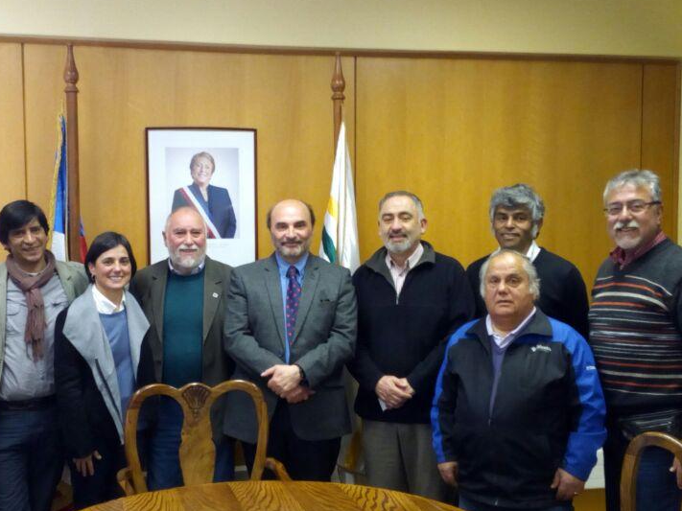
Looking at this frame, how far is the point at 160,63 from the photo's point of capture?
3610 mm

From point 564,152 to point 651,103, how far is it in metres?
0.57

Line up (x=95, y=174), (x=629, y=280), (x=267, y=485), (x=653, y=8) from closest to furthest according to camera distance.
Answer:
(x=267, y=485)
(x=629, y=280)
(x=95, y=174)
(x=653, y=8)

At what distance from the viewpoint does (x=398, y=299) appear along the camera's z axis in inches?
116

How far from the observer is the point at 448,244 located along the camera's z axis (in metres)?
4.02

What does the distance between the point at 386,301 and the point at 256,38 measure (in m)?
1.54

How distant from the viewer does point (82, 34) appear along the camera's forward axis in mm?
3461

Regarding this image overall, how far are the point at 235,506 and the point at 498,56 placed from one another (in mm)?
2875

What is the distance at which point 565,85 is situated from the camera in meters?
4.14

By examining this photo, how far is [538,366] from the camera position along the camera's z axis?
240 centimetres

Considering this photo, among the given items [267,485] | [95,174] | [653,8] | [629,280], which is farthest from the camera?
[653,8]

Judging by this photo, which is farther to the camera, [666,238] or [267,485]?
[666,238]

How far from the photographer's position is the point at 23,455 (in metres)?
2.76

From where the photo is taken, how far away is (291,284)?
297cm

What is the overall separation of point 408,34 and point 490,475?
233 cm

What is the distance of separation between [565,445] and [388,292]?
0.85 metres

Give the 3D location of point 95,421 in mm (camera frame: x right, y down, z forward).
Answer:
(-885, 598, 2689)

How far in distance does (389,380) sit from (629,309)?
856 mm

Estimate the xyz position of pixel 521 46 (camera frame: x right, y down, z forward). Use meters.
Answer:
(0.93, -1.08, 4.03)

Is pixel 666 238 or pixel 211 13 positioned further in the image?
pixel 211 13

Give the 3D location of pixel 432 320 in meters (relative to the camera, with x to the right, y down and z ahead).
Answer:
(0.34, 0.25, 2.90)

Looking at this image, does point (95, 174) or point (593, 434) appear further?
point (95, 174)

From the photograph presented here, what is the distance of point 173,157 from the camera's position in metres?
3.62
